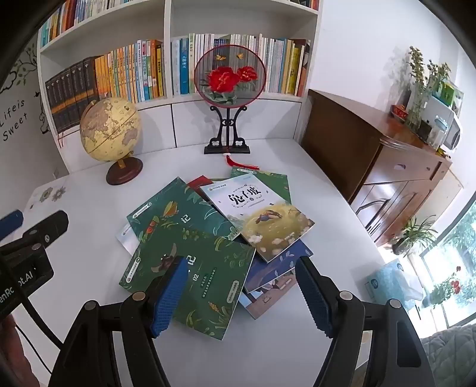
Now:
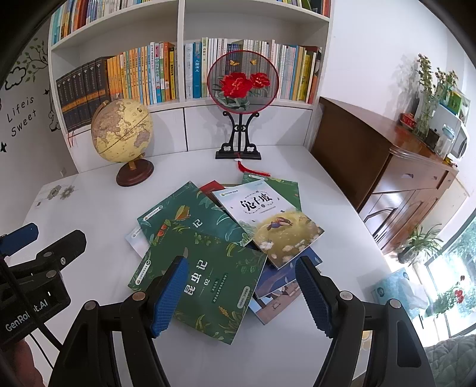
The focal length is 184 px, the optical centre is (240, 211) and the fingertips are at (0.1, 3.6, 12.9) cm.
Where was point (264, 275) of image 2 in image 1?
[253, 269]
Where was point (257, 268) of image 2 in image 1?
[245, 261]
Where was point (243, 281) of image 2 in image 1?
[232, 275]
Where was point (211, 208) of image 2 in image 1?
[199, 203]
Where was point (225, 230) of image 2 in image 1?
[213, 224]
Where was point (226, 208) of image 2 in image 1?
[214, 202]
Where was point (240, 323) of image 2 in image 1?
[230, 318]
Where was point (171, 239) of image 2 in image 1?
[159, 235]
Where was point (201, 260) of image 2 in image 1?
[190, 255]
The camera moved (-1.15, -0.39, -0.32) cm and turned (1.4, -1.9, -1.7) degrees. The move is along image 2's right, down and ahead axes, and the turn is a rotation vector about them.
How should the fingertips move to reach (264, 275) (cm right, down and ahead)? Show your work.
Same point in image 1: (253, 269)
Lens distortion: small
Corrected for the turn = (253, 269) rotated by (-1.4, 1.9, 1.7) degrees = (257, 275)
Disparity in x = 257 - 264 = -7 px, too small to triangulate
Depth ≈ 29.9 cm
Right of the camera ≈ 4.0 cm
Down from the camera ≈ 11.0 cm
From the fingertips = (right, down, depth) - fingertips = (4.0, 11.0, 29.9) - (0.1, 3.6, 12.9) = (3.9, 7.4, 17.0) cm
Between the fingers? no
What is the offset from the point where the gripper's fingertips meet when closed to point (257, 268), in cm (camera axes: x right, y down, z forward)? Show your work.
Same point in image 1: (245, 261)
Lens distortion: small
Corrected for the turn = (245, 261) rotated by (-1.4, 1.9, 1.7) degrees = (250, 266)
Disparity in x = 250 - 257 = -7 px, too small to triangulate
Depth ≈ 28.5 cm
Right of the camera ≈ 2.7 cm
Down from the camera ≈ 9.1 cm
From the fingertips = (right, down, depth) - fingertips = (2.7, 9.1, 28.5) - (0.1, 3.6, 12.9) = (2.6, 5.5, 15.6) cm
Between the fingers? no
